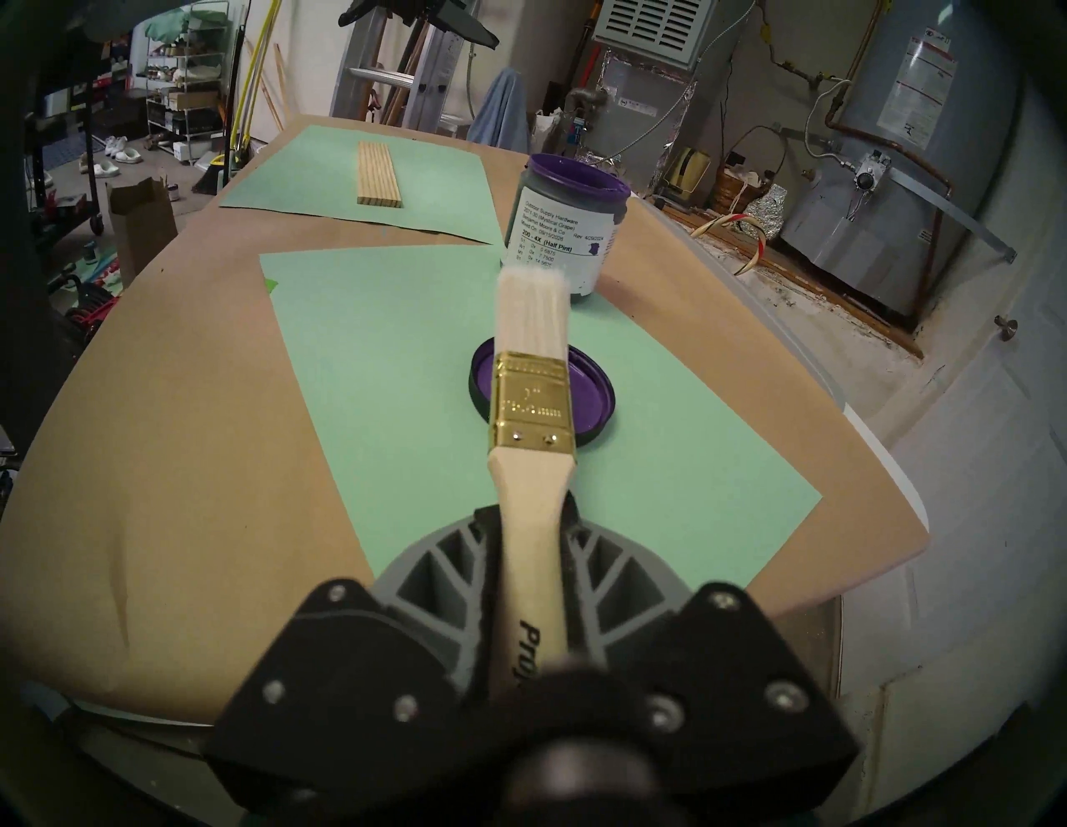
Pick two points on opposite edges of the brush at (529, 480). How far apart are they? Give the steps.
Real size ≈ 2.3 cm
Edge pixels: (493, 481), (569, 480)
Size in pixels = √((569 - 493)² + (481 - 480)²) = 76 px
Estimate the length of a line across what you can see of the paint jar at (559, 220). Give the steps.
Real size ≈ 6.7 cm
Edge pixels: (514, 202), (612, 243)
Size in pixels = √((612 - 514)² + (243 - 202)²) = 106 px
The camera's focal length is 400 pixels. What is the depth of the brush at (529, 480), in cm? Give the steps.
Depth = focal length · real size / size in pixels = 400 · 2.3 / 76 = 12.1 cm
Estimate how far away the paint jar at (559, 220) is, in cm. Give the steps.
Depth = focal length · real size / size in pixels = 400 · 6.7 / 106 = 25.3 cm
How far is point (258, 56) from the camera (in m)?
1.78
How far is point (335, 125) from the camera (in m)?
0.47
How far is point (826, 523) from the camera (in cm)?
19.5
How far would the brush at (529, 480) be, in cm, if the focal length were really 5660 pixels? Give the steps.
Depth = focal length · real size / size in pixels = 5660 · 2.3 / 76 = 171.3 cm
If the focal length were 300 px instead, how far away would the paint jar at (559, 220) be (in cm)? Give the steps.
Depth = focal length · real size / size in pixels = 300 · 6.7 / 106 = 19.0 cm
